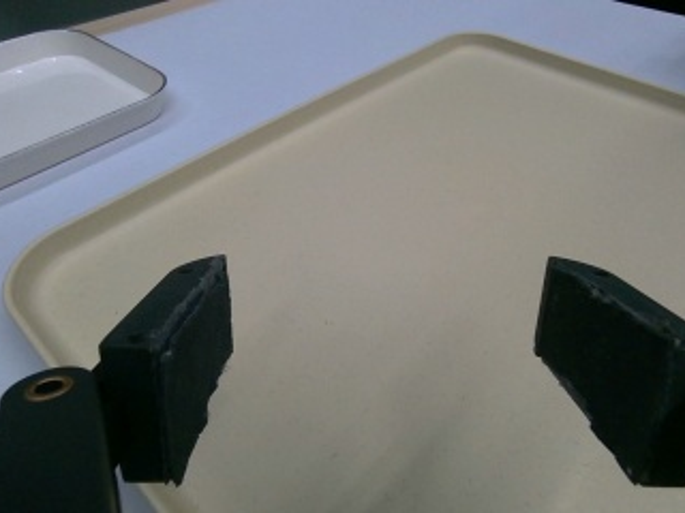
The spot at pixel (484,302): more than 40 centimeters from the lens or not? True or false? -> false
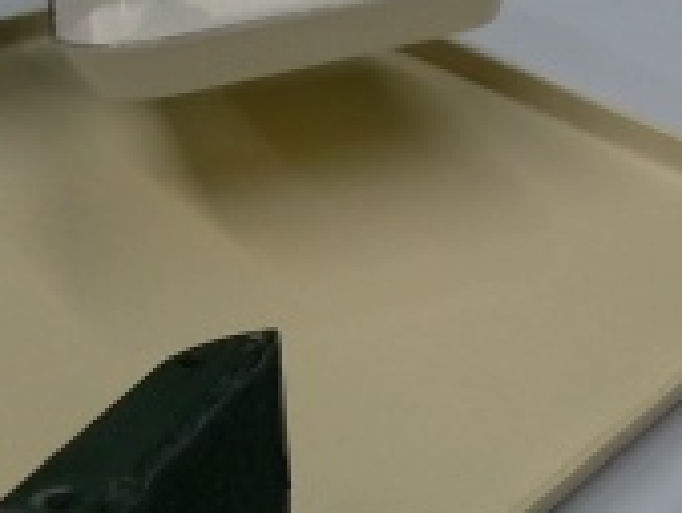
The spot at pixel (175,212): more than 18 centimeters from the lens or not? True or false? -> true
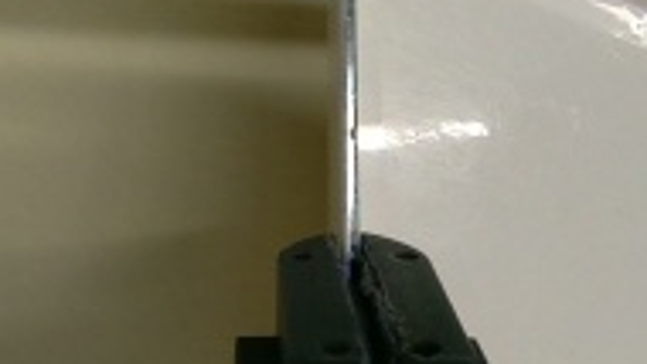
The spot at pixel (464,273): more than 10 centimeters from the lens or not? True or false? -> true
